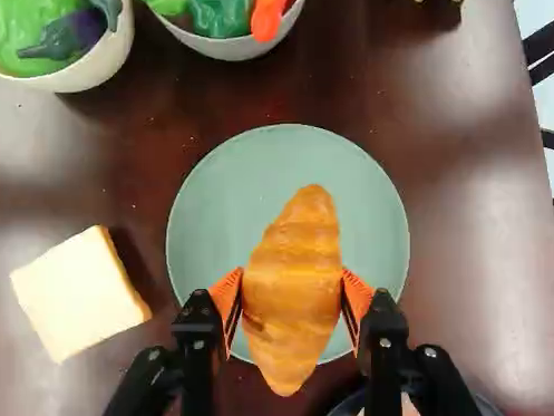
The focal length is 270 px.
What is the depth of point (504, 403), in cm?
29.8
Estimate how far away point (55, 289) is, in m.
0.277
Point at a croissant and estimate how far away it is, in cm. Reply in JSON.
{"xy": [293, 292], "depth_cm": 15.1}
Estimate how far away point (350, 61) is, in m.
0.303
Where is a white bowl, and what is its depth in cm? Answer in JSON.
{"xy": [107, 69], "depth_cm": 26.7}
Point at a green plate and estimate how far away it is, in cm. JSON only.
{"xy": [370, 192], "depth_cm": 28.9}
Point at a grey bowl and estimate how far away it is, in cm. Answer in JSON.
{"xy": [224, 48], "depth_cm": 25.0}
